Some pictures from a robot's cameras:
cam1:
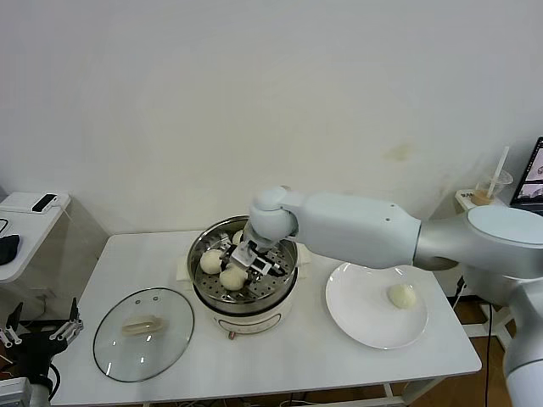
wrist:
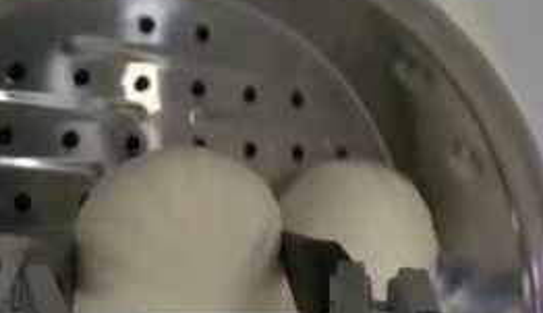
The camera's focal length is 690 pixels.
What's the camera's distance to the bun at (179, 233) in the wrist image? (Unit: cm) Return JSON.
{"estimate_cm": 23.3}
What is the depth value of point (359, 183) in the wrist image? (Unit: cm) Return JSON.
{"estimate_cm": 29.3}
